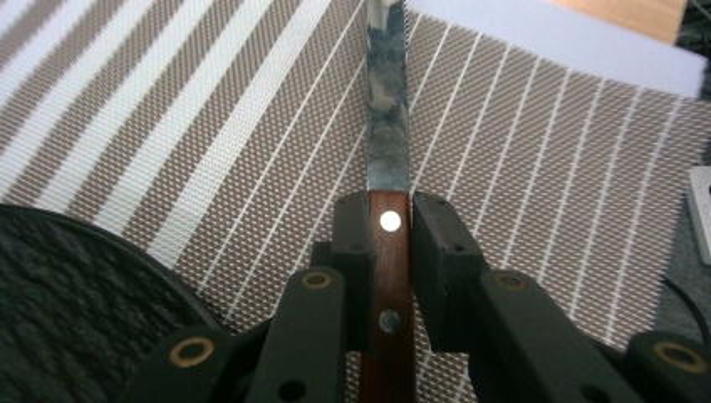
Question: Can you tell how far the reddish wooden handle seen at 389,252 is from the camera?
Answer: approx. 3.7 in

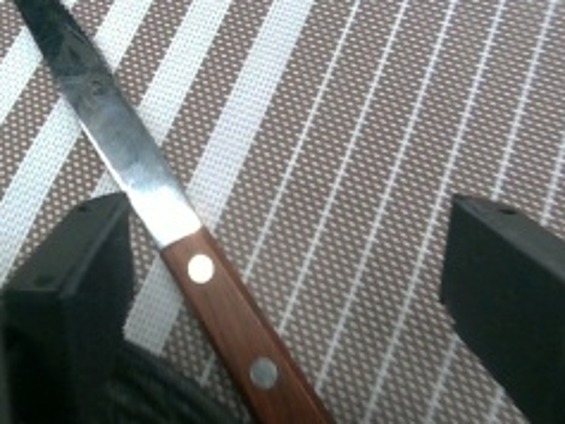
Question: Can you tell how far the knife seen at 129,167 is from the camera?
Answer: approx. 5.2 in

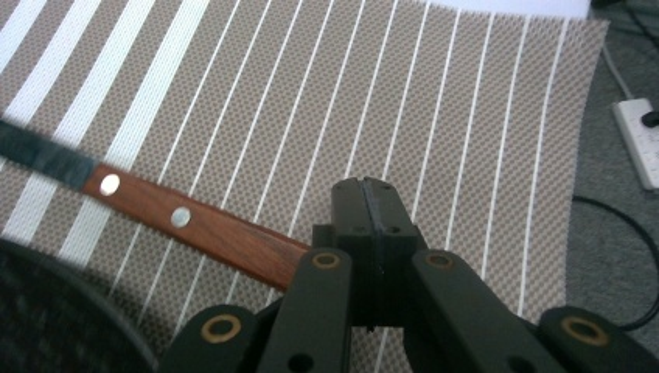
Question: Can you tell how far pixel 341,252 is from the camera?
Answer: approx. 2.8 in

